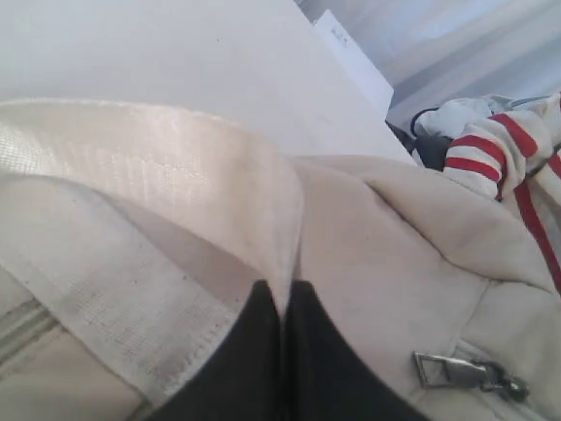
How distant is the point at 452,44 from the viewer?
7.307ft

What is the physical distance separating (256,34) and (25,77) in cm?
24.5

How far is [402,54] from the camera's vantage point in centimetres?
233.4

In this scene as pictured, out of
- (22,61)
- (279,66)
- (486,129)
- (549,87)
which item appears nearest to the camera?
(22,61)

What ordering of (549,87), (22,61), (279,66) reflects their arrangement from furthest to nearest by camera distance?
1. (549,87)
2. (279,66)
3. (22,61)

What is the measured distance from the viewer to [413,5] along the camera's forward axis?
214.9 centimetres

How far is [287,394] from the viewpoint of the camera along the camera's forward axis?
10.4 centimetres

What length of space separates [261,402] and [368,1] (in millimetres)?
2367

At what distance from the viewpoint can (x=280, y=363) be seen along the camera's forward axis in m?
0.099

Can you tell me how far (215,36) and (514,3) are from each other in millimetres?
2071

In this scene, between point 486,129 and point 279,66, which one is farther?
point 486,129

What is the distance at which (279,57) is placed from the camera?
462 millimetres

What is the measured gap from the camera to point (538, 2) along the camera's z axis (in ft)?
6.570

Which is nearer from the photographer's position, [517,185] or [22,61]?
[22,61]

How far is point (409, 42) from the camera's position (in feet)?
7.479

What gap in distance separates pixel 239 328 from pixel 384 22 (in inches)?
94.05

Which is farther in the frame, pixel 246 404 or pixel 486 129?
pixel 486 129

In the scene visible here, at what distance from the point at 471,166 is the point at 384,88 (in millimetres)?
1399

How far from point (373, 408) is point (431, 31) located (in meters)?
2.415

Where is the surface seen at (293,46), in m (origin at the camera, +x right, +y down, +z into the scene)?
(0.013, -0.172, 0.494)

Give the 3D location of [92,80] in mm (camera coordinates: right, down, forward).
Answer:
(-115, -80, 290)

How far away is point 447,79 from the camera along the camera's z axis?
7.707 feet

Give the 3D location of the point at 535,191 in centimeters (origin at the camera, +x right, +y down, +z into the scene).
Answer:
(54.0, -4.2, 102.8)
